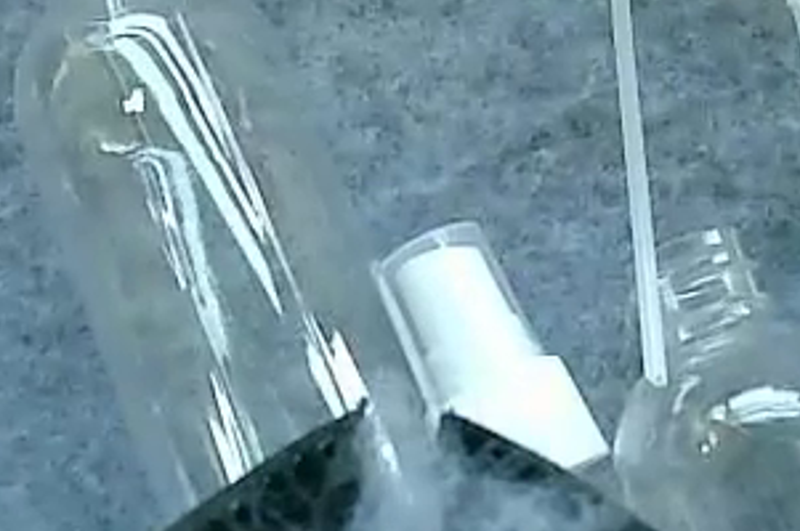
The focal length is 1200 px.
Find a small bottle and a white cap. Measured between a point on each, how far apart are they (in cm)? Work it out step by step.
Small bottle: at (753, 457), depth ≈ 17.8 cm
White cap: at (482, 370), depth ≈ 17.7 cm
Offset in the image plane ≈ 4.2 cm
Depth offset = 17.8 - 17.7 = 0.1 cm
Distance = √(offset in the image plane² + depth offset²) = √(4.2² + 0.1²) = 4.2 cm
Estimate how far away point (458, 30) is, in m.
0.211
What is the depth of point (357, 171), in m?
0.204
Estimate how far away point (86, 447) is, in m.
0.191
